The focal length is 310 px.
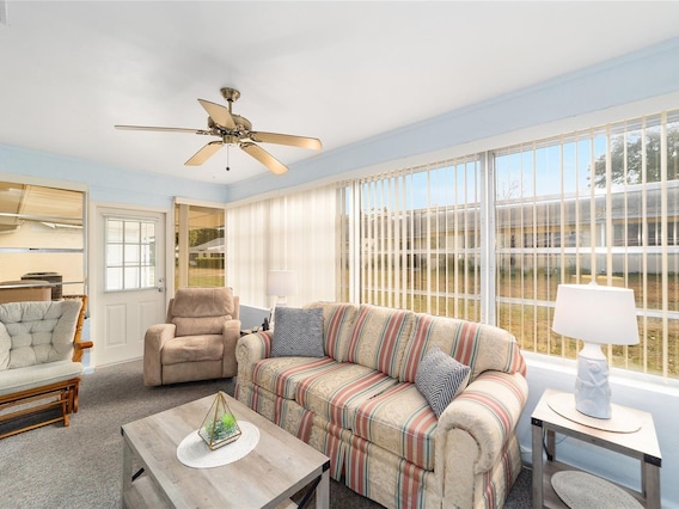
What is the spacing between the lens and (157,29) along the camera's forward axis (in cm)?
171

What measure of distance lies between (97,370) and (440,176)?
4708 millimetres

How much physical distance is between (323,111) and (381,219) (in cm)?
115

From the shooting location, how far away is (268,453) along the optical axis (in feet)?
5.02

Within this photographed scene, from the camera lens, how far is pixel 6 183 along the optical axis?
3.57 metres

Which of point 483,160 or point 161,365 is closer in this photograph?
point 483,160

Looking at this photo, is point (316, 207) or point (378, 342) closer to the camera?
point (378, 342)

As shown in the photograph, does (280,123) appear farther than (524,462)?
Yes

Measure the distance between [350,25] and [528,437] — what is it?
112 inches

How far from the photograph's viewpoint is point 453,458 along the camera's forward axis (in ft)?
4.77

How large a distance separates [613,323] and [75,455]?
3.55 metres

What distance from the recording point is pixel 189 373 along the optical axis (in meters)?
3.44

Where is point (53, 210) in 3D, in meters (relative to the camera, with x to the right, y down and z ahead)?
(-3.39, -0.52, 3.85)

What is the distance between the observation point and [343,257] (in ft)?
11.4

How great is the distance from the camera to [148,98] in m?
2.43

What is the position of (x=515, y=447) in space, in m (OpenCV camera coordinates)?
(1.14, 1.24, 1.91)

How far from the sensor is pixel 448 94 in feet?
7.53

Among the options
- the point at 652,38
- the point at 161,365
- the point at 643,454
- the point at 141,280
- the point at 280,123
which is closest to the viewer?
the point at 643,454

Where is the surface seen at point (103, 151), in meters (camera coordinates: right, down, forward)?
(-2.69, -1.19, 3.68)

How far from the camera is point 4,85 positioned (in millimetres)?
2311

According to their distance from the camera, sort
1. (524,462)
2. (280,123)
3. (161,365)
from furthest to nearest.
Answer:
(161,365), (280,123), (524,462)

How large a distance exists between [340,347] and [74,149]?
372cm

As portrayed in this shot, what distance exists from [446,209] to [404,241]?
1.66ft
